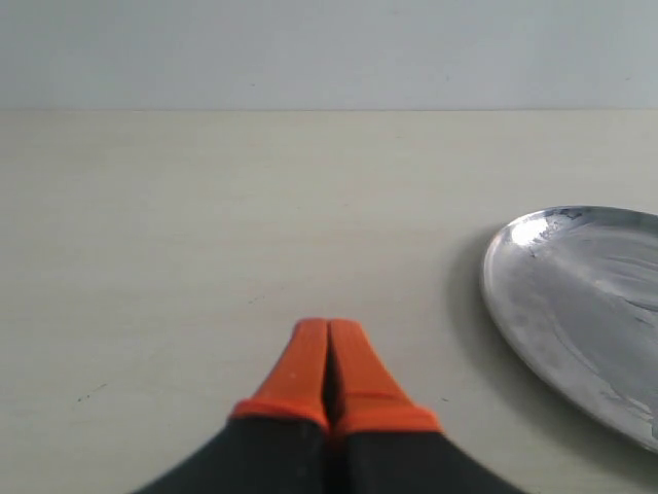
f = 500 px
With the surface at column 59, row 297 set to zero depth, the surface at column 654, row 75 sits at 31.2 cm.
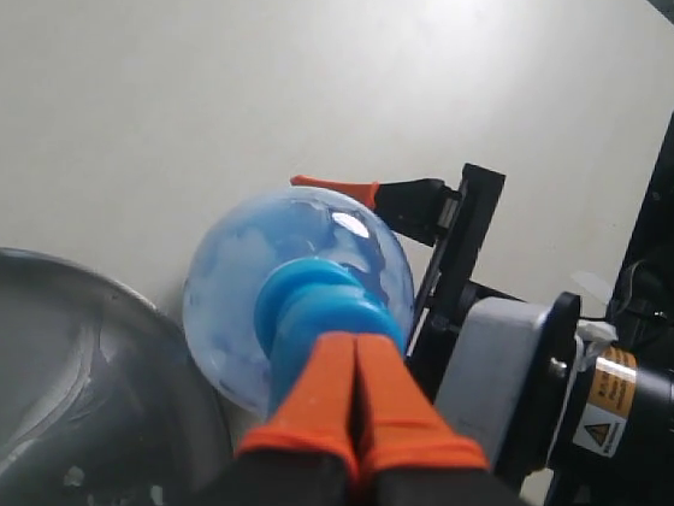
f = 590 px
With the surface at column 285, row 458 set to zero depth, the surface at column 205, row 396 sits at 27.1 cm.
